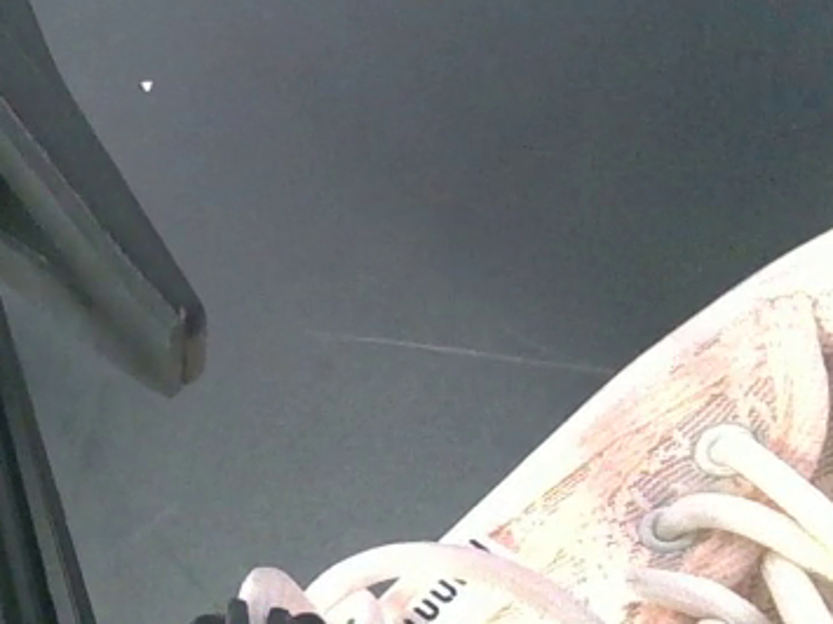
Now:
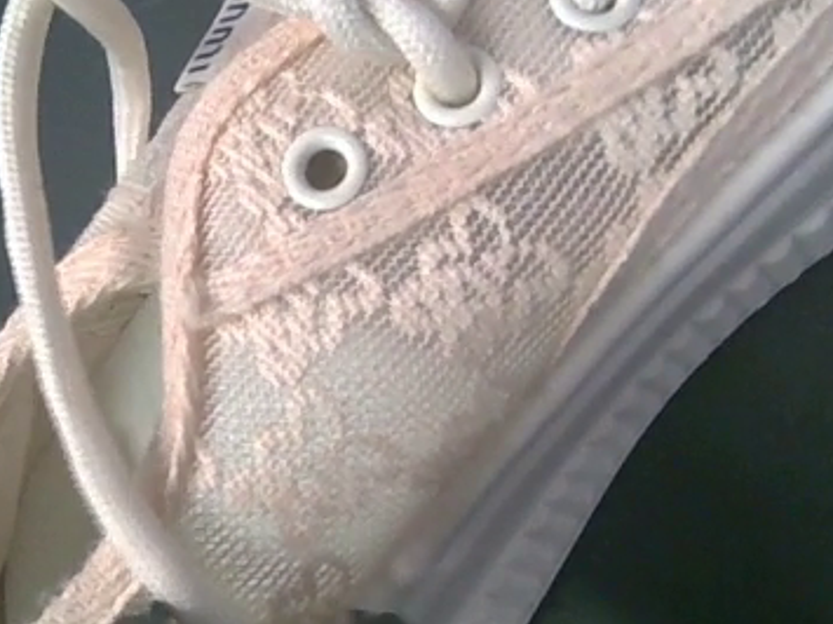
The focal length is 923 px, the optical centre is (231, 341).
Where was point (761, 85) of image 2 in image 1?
out of view
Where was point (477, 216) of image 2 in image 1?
out of view
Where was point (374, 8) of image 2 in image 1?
out of view
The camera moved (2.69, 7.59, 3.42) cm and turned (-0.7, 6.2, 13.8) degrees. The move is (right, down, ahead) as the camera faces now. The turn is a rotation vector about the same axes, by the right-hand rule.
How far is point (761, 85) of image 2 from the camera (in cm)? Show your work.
Same point in image 1: out of view, so can't triangulate
Estimated depth ≈ 8.7 cm
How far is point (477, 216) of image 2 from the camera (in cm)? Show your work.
Same point in image 1: out of view, so can't triangulate
Estimated depth ≈ 9.1 cm
